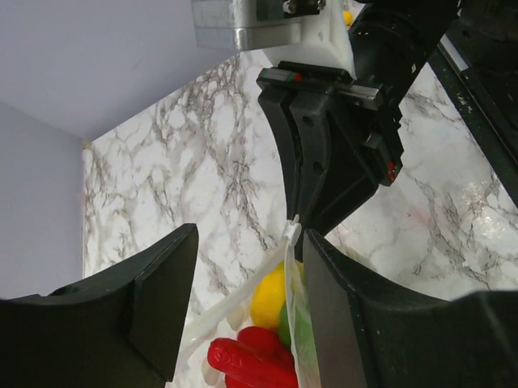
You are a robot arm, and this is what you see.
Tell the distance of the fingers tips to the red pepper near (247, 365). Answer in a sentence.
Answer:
Distance from the claw tips to the red pepper near (247, 365) is estimated at 19.0 centimeters.
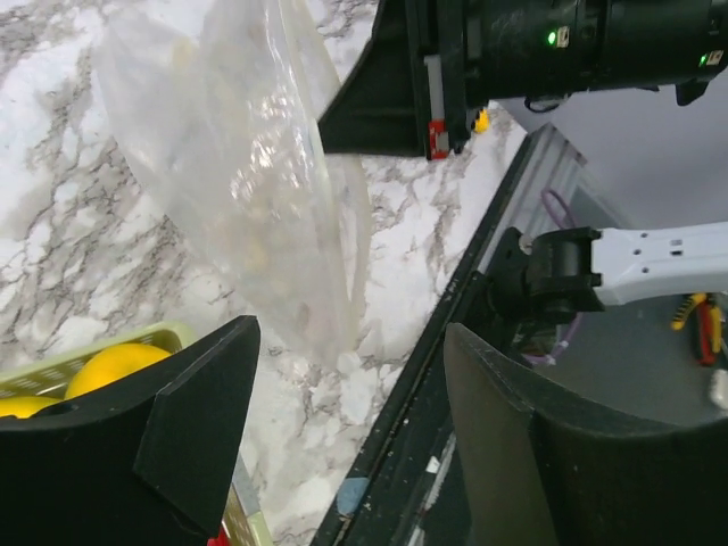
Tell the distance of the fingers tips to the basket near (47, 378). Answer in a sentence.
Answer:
Distance from the claw tips to the basket near (47, 378) is estimated at 24.9 centimeters.
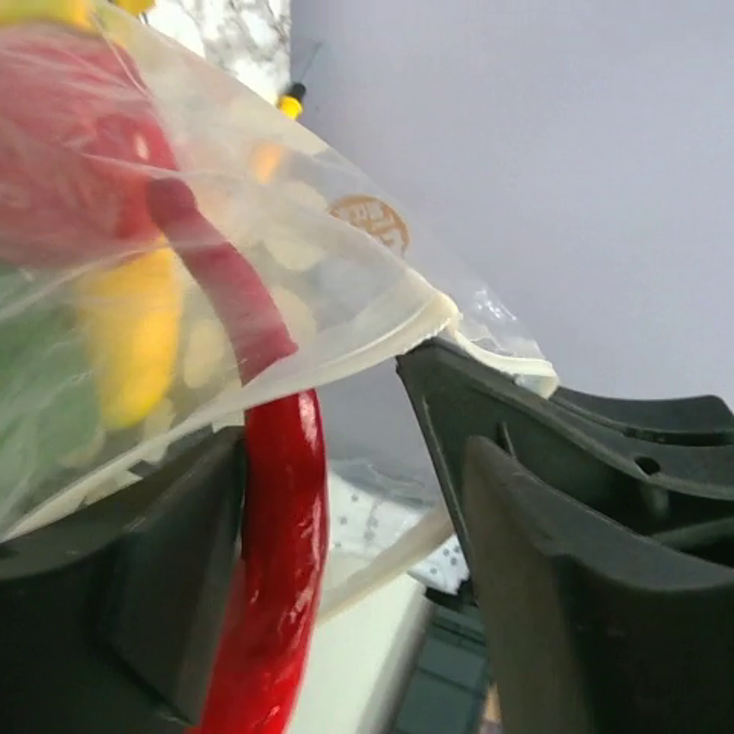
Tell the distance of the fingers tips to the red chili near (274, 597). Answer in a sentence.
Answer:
Distance from the claw tips to the red chili near (274, 597) is estimated at 3.8 centimeters.
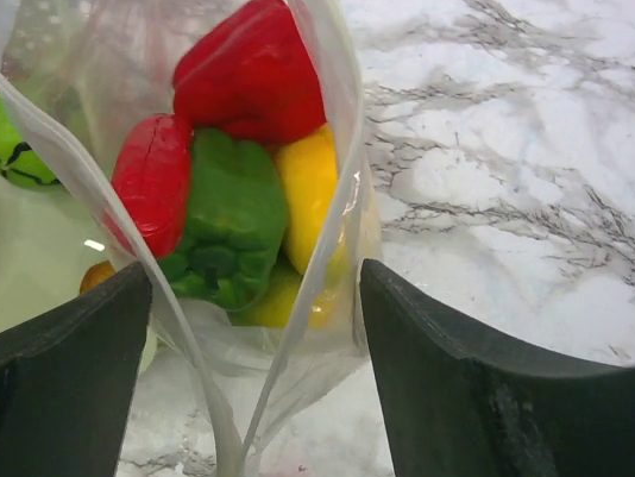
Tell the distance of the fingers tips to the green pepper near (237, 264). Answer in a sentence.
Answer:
Distance from the claw tips to the green pepper near (237, 264) is estimated at 6.1 centimeters.
